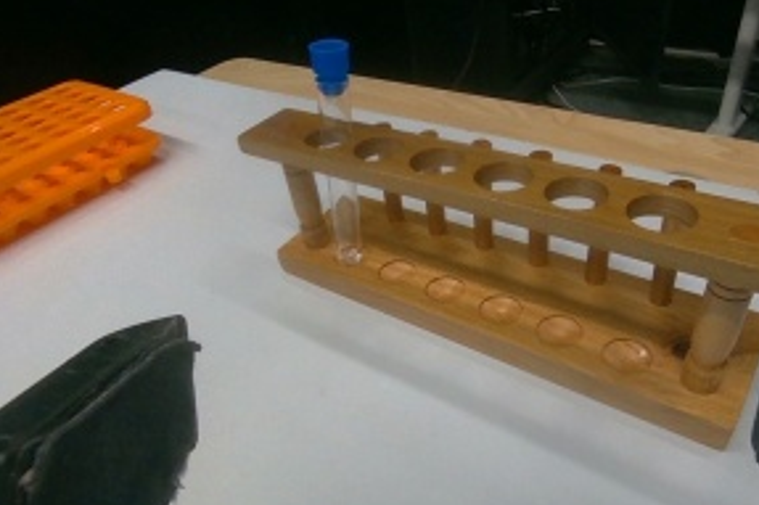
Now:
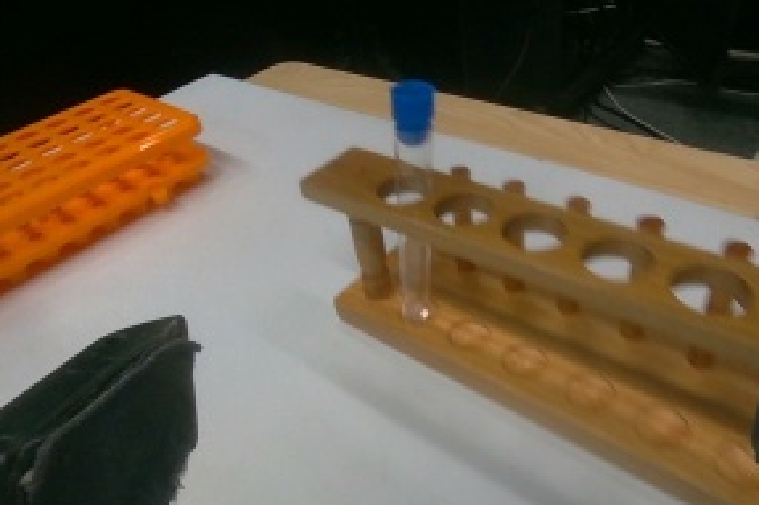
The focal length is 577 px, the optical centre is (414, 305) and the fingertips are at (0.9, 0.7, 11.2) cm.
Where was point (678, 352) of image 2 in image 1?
[577, 274]
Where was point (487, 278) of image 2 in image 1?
[415, 226]
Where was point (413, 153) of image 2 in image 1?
[333, 103]
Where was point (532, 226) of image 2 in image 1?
[438, 158]
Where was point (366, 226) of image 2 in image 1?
[299, 177]
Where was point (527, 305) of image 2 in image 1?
[449, 245]
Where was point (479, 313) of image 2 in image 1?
[406, 254]
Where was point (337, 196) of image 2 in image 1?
[270, 147]
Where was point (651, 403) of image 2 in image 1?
[552, 314]
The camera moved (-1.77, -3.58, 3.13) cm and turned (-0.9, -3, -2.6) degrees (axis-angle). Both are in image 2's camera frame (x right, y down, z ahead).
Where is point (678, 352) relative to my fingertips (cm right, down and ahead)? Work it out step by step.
In image 1: (577, 274)
Lens distortion: small
With the camera's turn undone = (577, 274) rotated by (0.9, 3, 2.6) degrees = (612, 273)
Shift in y = 273 - 352 = -79 px
Pixels from centre = 273 - 305 = -32 px
Depth = (focal length * move down - pixels from centre * move ahead) / shift = (577 * (-3.58) - (-32) * 3.13) / (-79) = (-2065.66 - (-100.16)) / (-79) = -1965.5 / (-79) = 24.9 cm
Right of the camera = (x - centre x) * depth / focal length = (678 - 414) * 24.9 / 577 = 11.4 cm
Down from the camera = (y - centre y) * depth / focal length = (352 - 305) * 24.9 / 577 = 2.0 cm
From the fingertips = (right, down, depth) - fingertips = (11.4, 2.0, 24.9) - (0.9, 0.7, 11.2) = (10.5, 1.3, 13.7) cm
Is that point where the fingertips would close? no
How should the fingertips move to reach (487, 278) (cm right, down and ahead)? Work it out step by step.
In image 1: (415, 226)
Lens distortion: small
With the camera's turn undone = (415, 226) rotated by (0.9, 3, 2.6) degrees = (449, 217)
Shift in y = 217 - 278 = -61 px
Pixels from centre = 217 - 305 = -88 px
Depth = (focal length * move down - pixels from centre * move ahead) / shift = (577 * (-3.58) - (-88) * 3.13) / (-61) = (-2065.66 - (-275.44)) / (-61) = -1790.22 / (-61) = 29.3 cm
Right of the camera = (x - centre x) * depth / focal length = (487 - 414) * 29.3 / 577 = 3.7 cm
Down from the camera = (y - centre y) * depth / focal length = (278 - 305) * 29.3 / 577 = -1.4 cm
From the fingertips = (right, down, depth) - fingertips = (3.7, -1.4, 29.3) - (0.9, 0.7, 11.2) = (2.8, -2.1, 18.1) cm
Is that point where the fingertips would close? no
